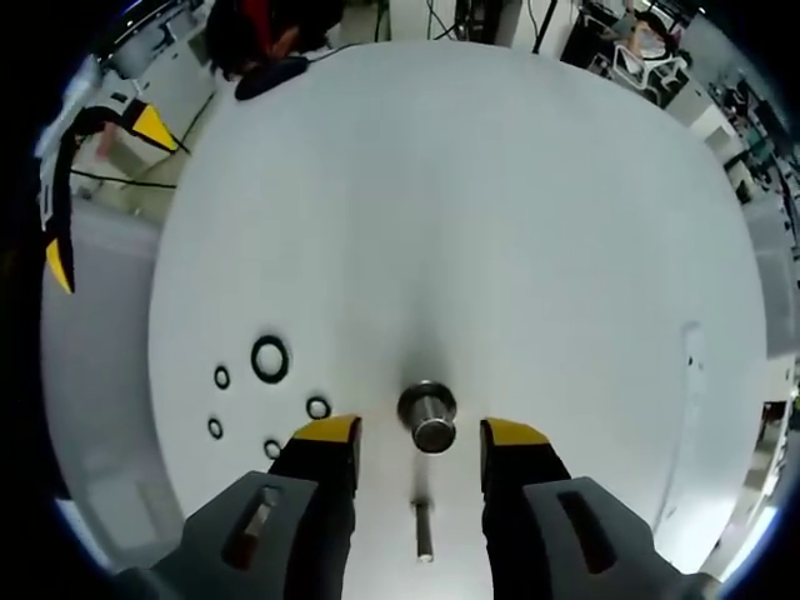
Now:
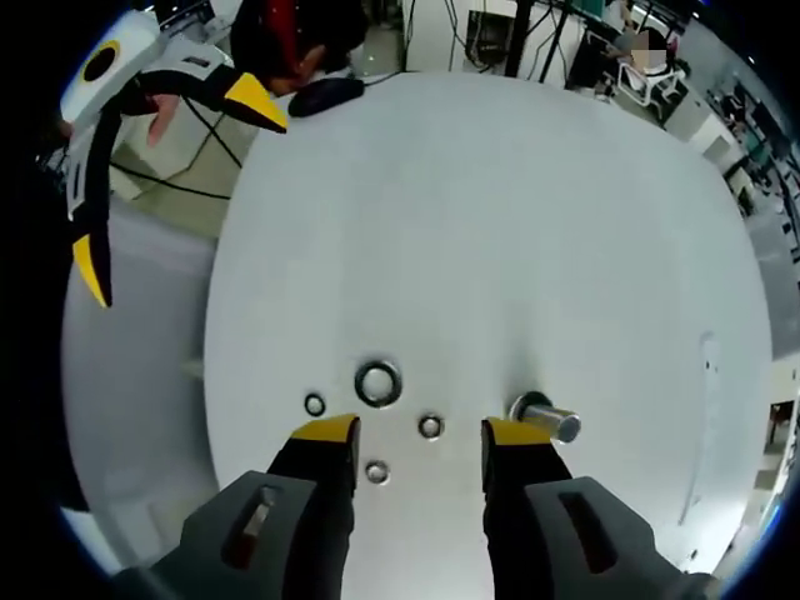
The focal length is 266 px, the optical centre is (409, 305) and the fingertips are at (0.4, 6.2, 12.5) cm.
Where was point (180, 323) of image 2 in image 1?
[133, 306]
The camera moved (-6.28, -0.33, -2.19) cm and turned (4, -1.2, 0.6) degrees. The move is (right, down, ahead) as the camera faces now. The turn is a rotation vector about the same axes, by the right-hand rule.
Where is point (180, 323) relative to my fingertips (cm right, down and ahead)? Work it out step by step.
Same point in image 1: (133, 306)
Lens distortion: too large to triangulate
Depth by eye ≈ 19.4 cm
Right of the camera ≈ -23.0 cm
Down from the camera ≈ 1.7 cm
From the fingertips = (right, down, depth) − fingertips = (-23.0, 1.7, 19.4) − (0.4, 6.2, 12.5) = (-23.4, -4.5, 6.9) cm
Would closing now pinch that exact spot? no
